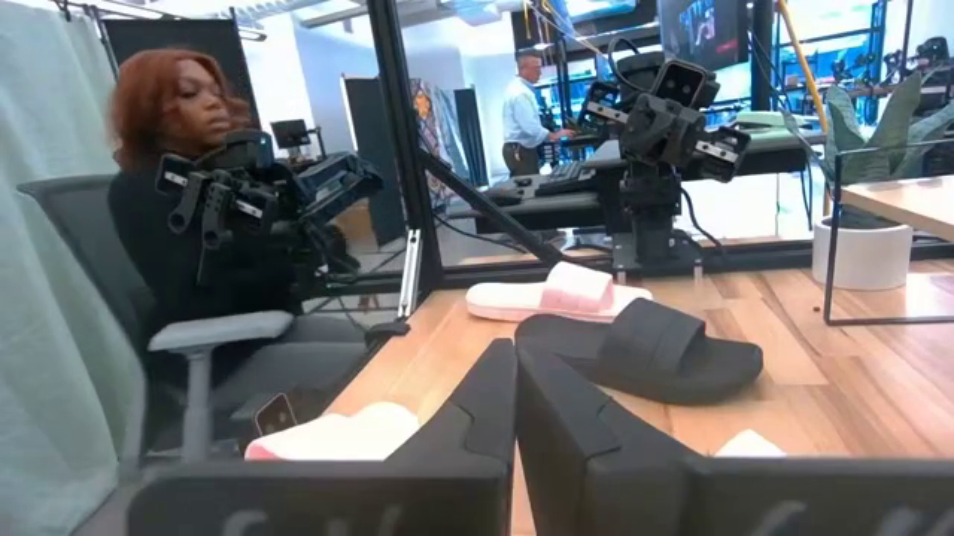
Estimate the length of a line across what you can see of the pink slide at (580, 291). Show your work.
True size ≈ 24.5 cm
Edge pixels: (468, 290), (650, 293)
Apparent size = √((650 − 468)² + (293 − 290)²) = 182 px
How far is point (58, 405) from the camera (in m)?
1.172
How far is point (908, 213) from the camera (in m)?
0.366
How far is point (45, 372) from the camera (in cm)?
114.6
